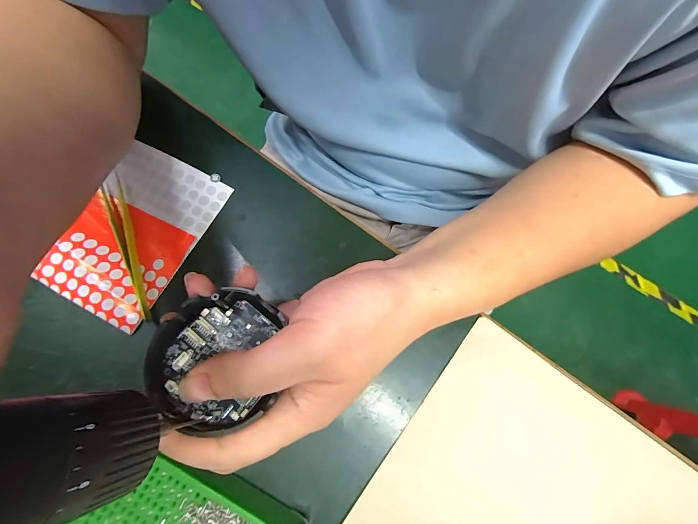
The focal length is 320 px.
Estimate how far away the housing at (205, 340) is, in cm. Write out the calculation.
Opposite edges: (221, 287), (221, 435)
Real span ≈ 7.7 cm
Span in the image = 435 - 287 = 148 px
Depth = focal length * real span / span in the image = 320 * 7.7 / 148 = 16.6 cm
